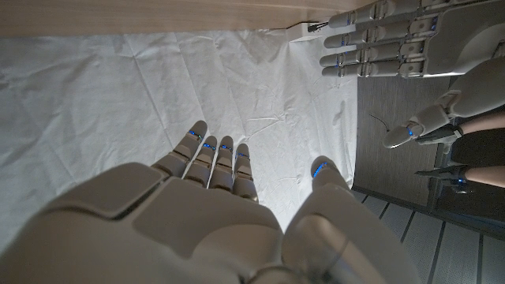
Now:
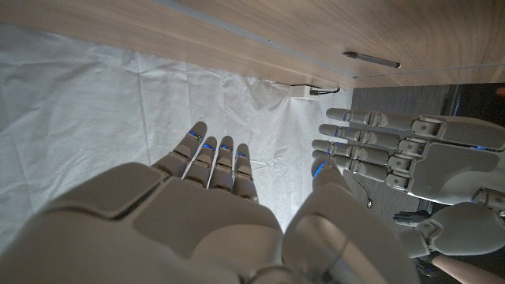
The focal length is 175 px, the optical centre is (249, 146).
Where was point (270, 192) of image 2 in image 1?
[287, 145]
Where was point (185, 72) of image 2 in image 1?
[176, 43]
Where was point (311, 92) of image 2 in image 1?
[309, 29]
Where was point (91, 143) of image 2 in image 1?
[114, 134]
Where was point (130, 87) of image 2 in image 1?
[130, 73]
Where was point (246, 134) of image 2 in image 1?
[252, 93]
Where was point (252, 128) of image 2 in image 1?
[256, 86]
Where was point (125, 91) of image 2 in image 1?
[127, 78]
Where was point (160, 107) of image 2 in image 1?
[163, 86]
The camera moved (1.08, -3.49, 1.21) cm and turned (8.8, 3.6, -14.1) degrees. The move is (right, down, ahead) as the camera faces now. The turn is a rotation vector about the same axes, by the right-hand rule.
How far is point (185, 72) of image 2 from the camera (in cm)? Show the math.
Same point in image 1: (176, 43)
Lens distortion: small, but non-square pixels can throw off triangulation
Depth by eye ≈ 46.2 cm
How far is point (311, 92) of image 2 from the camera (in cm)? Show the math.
Same point in image 1: (309, 29)
Lens distortion: small, but non-square pixels can throw off triangulation
Depth by eye ≈ 68.2 cm
